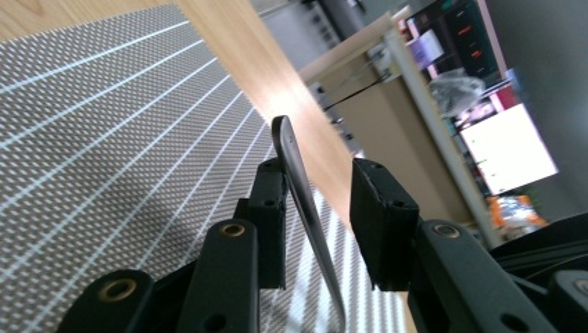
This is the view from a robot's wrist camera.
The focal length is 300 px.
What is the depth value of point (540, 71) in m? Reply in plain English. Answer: The camera depth at point (540, 71) is 3.9 m.
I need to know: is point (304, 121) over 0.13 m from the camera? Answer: Yep
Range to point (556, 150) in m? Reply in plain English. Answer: From the look of it, point (556, 150) is 4.3 m from the camera.
